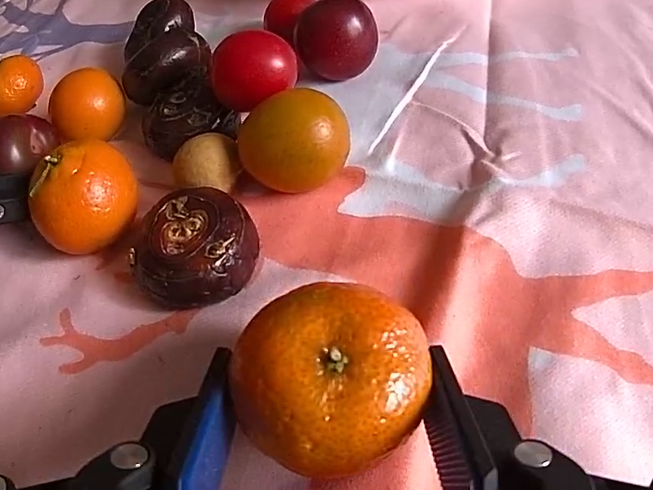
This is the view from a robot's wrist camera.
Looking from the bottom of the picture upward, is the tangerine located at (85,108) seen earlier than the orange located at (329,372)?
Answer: no
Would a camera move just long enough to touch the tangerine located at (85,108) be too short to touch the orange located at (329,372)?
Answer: no
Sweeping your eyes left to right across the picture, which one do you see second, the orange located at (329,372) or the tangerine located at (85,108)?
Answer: the orange
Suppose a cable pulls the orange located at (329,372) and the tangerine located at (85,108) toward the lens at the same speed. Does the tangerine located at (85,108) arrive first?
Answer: no
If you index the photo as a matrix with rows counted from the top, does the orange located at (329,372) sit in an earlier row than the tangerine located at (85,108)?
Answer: no
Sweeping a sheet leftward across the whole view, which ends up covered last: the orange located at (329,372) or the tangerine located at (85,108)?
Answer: the tangerine
